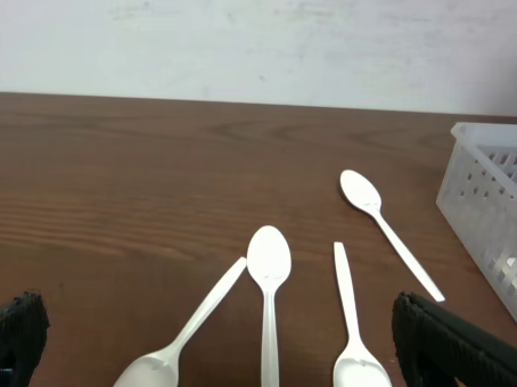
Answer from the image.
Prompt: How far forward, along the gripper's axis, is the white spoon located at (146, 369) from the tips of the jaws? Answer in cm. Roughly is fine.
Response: 9 cm

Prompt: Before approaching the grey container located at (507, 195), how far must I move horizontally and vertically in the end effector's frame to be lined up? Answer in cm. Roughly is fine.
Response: right by 22 cm, down by 6 cm

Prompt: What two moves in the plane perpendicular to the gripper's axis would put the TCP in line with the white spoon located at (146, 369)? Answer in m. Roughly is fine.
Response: left by 0.04 m, down by 0.14 m

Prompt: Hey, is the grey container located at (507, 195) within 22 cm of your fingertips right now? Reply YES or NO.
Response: NO

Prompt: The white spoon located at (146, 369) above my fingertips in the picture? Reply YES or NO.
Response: NO

